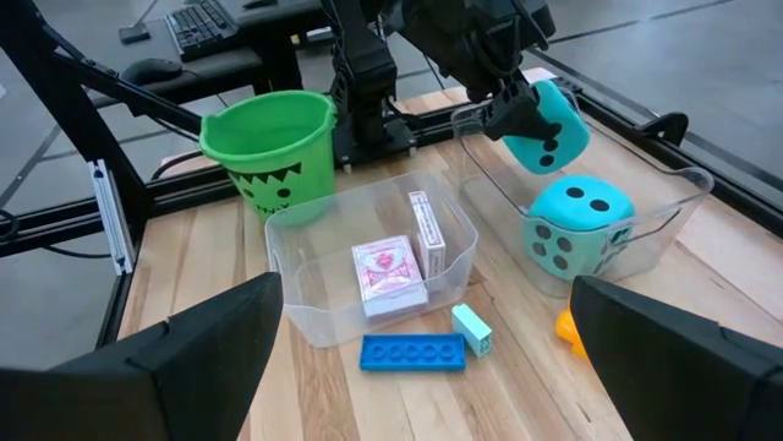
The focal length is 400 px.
A tight bounding box around the blue brick at (395, 353) must grow to also include the cyan foam die at (580, 203). Which side edge has to be pushed outward, the right or left one? -> Right
Suppose the cyan foam die at (580, 203) is slid to the left in the camera's view while the gripper stays still. Relative to the gripper, is the cyan foam die at (580, 203) moving toward it or away from it? -> Toward it
